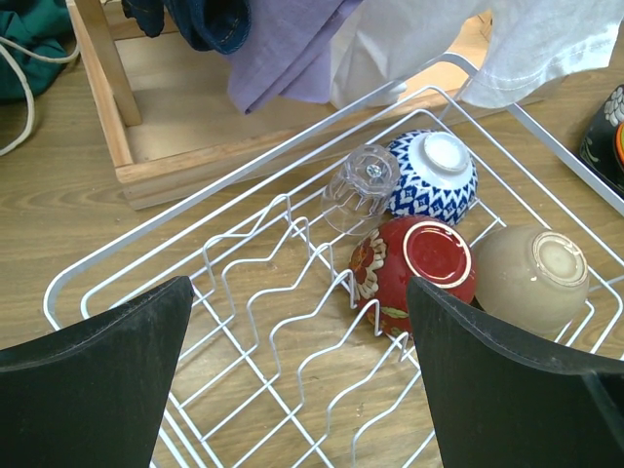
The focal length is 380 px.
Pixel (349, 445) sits 318 mm from the camera.
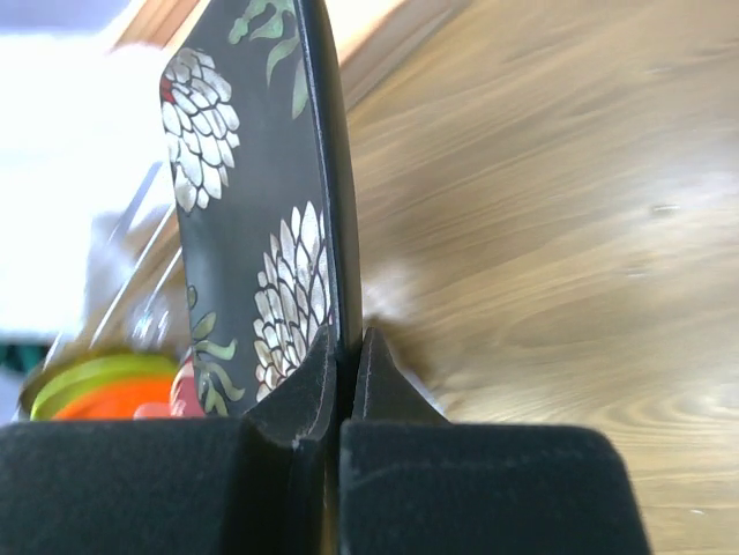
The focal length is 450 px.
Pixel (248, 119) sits 185 mm from the camera.
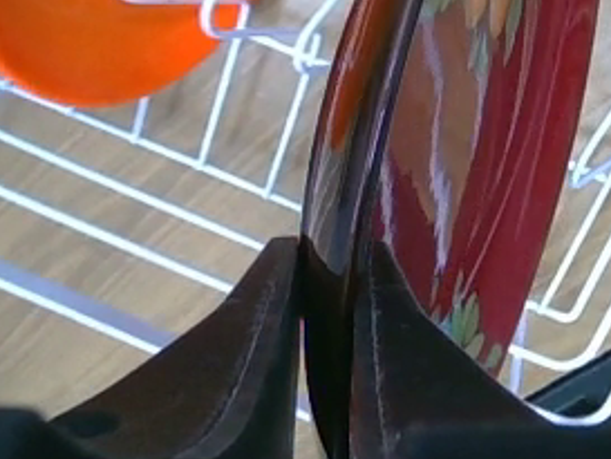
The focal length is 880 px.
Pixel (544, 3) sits 194 mm from the camera.
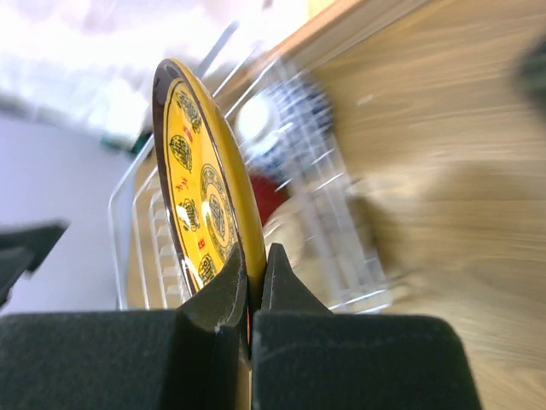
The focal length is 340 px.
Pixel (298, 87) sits 352 mm from the camera.
